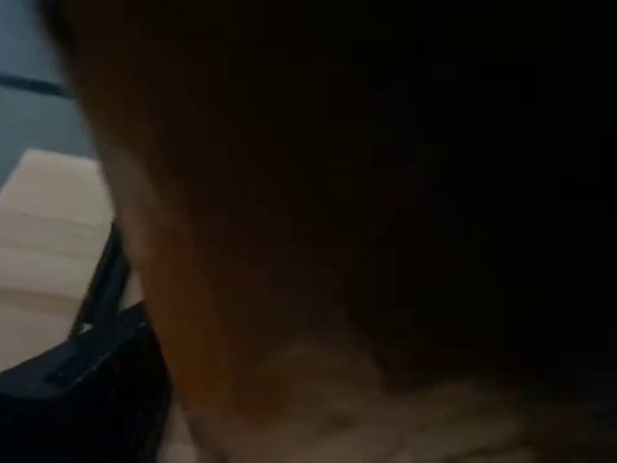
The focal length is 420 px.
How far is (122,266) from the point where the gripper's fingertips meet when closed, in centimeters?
23.4

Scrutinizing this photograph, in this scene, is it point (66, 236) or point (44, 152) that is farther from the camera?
point (44, 152)

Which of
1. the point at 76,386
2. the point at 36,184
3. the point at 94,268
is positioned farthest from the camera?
the point at 36,184

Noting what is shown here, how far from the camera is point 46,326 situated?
0.894 feet

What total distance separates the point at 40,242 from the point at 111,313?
8.9cm

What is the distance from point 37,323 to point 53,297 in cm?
2.0

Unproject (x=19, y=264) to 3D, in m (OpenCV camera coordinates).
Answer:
(-0.219, 0.025, 0.296)

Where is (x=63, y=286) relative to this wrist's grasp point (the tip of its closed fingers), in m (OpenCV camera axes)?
(-0.180, 0.020, 0.180)

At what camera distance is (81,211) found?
0.326 meters

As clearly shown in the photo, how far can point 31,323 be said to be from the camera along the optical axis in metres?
0.272

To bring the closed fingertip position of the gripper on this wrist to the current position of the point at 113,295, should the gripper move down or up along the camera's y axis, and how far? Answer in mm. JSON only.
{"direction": "down", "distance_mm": 25}

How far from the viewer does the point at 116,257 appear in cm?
30.1

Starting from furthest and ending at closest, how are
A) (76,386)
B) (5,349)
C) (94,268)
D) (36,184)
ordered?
(36,184), (94,268), (5,349), (76,386)

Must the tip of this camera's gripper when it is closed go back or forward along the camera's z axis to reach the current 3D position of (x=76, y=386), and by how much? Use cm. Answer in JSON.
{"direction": "back", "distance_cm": 5.3}

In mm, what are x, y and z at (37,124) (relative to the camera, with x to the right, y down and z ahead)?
(-984, -392, 1428)

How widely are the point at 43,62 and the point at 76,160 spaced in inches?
65.12

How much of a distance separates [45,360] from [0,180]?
1553mm

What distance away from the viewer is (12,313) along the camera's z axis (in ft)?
0.900

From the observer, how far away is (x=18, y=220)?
31.6 centimetres

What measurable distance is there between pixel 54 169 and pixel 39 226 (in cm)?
6.1

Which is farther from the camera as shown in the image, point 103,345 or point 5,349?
point 5,349

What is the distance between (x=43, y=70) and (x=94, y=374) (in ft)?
6.433

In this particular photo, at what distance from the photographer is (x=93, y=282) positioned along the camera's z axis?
29.1 cm

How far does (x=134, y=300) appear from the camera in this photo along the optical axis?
0.293 m

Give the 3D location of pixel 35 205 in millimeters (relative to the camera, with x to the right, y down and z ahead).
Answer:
(-227, -22, 325)

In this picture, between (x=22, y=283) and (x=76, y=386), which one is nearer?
(x=76, y=386)

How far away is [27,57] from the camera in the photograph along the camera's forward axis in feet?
5.283
